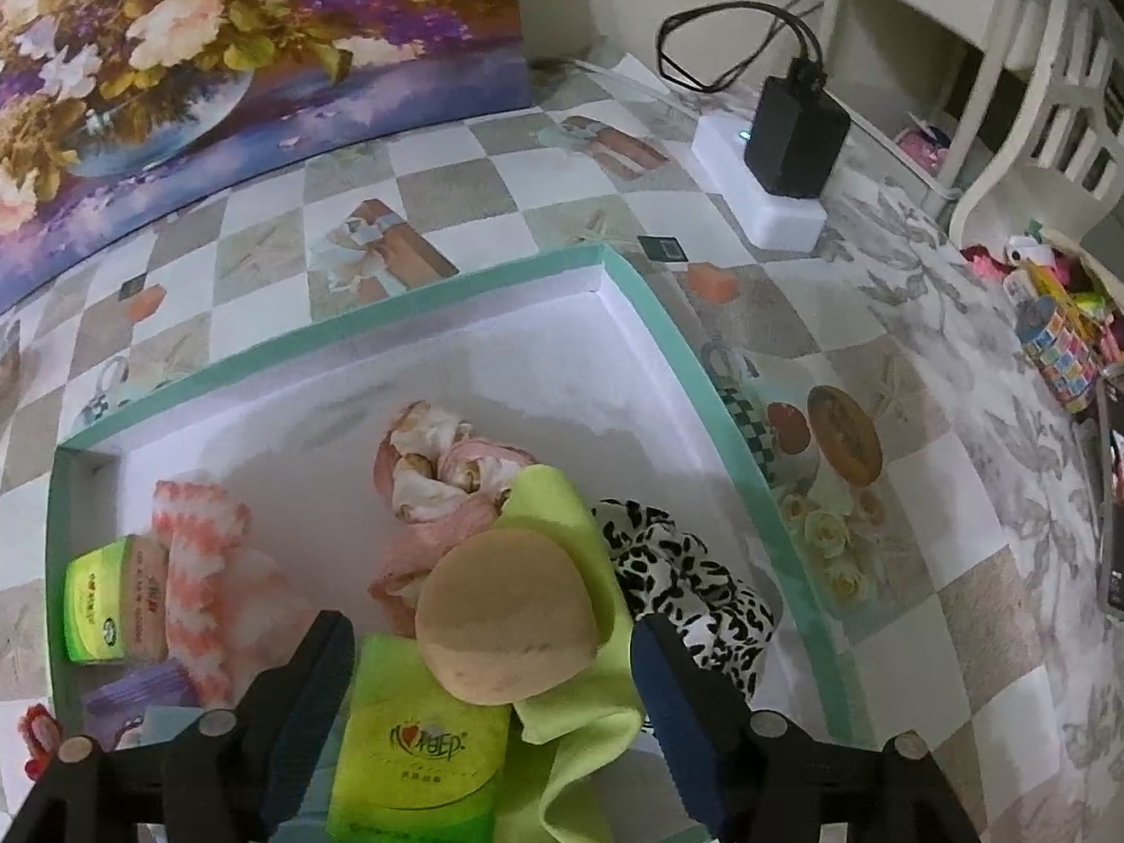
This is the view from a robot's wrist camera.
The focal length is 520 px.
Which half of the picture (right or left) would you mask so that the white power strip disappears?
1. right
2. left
1

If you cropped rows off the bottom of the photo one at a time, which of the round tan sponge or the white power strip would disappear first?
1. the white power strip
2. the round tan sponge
2

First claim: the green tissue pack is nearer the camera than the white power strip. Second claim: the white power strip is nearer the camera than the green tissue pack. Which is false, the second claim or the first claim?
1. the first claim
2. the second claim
2

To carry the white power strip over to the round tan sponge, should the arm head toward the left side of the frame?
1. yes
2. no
1

